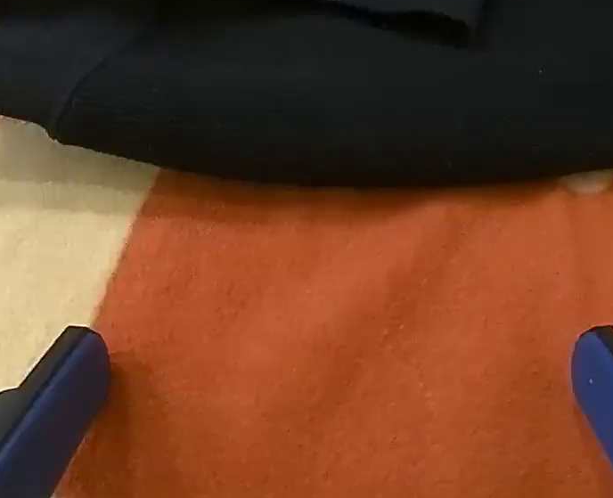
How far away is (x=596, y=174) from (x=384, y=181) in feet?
0.221

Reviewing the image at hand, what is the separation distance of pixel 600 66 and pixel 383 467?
0.147m

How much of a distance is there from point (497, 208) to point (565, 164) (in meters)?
0.027

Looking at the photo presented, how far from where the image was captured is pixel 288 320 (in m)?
0.125

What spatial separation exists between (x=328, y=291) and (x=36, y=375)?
0.068 m

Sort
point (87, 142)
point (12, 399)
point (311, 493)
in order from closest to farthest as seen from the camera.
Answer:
1. point (12, 399)
2. point (311, 493)
3. point (87, 142)

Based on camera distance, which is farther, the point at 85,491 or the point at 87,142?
the point at 87,142

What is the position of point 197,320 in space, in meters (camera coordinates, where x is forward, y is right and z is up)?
(0.125, -0.025, -0.017)

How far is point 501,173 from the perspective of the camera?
0.143m

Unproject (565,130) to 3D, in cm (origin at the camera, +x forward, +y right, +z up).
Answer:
(14.6, 7.6, 3.3)

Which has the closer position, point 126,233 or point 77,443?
point 77,443

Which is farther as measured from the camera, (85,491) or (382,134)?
(382,134)

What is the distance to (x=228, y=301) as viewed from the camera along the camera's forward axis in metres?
0.128

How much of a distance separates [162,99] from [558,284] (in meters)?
0.111

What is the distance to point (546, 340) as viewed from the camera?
0.122m

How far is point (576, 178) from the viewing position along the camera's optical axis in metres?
0.147

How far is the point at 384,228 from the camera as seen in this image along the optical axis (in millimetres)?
138

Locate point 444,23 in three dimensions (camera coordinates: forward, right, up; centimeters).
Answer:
(16.8, 4.6, 7.5)

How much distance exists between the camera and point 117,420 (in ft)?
0.366

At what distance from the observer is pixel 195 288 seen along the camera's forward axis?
5.10 inches

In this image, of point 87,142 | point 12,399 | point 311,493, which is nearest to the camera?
point 12,399

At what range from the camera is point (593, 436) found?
0.356ft

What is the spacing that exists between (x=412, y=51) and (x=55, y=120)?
10.7 cm
